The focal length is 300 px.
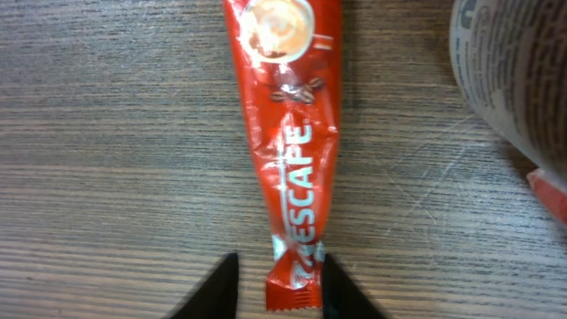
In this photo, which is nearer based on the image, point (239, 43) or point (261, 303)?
point (239, 43)

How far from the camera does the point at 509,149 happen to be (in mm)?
92

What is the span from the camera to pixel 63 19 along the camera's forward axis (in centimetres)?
9.0

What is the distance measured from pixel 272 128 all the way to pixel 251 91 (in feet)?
0.036

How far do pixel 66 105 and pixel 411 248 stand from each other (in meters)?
0.141

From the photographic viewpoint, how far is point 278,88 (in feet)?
0.242

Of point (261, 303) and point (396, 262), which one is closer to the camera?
point (396, 262)

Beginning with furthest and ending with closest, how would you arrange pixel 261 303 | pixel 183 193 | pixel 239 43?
pixel 261 303 → pixel 183 193 → pixel 239 43

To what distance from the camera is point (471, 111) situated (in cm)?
8.8

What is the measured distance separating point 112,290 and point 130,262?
0.098 ft

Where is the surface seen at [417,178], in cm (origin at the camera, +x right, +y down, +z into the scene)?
(4.6, 0.6, 10.1)

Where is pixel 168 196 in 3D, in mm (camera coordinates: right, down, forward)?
(-47, 15, 121)

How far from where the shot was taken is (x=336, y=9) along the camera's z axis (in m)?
0.071

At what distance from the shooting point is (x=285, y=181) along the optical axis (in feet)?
0.271

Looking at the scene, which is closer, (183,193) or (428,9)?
(428,9)

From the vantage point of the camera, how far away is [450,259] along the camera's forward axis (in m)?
0.116

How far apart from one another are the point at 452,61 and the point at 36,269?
8.52 inches

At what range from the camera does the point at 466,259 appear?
0.377 ft

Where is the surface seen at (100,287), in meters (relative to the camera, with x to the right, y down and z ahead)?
(-0.100, 0.070, 0.160)

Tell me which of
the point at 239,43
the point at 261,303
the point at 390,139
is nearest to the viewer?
the point at 239,43

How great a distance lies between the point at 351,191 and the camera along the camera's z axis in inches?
4.22

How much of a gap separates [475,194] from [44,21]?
152 millimetres

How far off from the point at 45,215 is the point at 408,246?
0.163m
